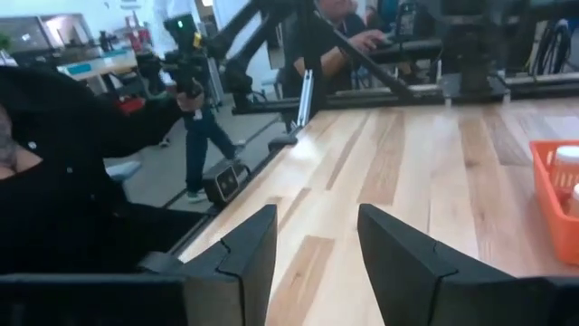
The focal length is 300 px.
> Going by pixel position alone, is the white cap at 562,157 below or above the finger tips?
above
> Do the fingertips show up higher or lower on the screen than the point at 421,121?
lower
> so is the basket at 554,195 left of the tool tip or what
no
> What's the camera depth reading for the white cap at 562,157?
~28.9 cm
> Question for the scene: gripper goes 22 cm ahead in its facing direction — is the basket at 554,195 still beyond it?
no
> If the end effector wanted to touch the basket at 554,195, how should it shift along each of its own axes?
right 21.5 cm / down 5.6 cm / forward 13.0 cm
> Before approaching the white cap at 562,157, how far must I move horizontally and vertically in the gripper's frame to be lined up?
right 25.8 cm / down 3.8 cm
